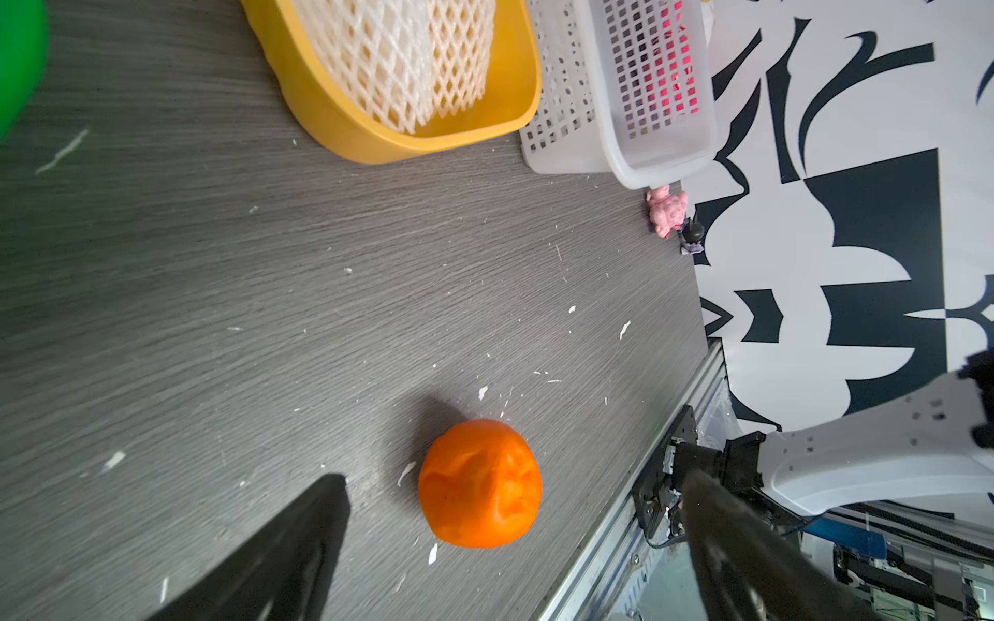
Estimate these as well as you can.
From the hand's current position, the yellow tub @ (x=333, y=119) is to the left.
In the gripper frame, the vertical correction needed to align with the yellow tub @ (x=333, y=119) is 3.3 in up.
The bare orange @ (x=481, y=477) lies ahead of the gripper tips, along the gripper axis, by 2.8 in.
Relative to the gripper, the bare orange @ (x=481, y=477) is on the left.
For the fingertips to be even with the yellow tub @ (x=333, y=119), the arm must advance 4.6 in.
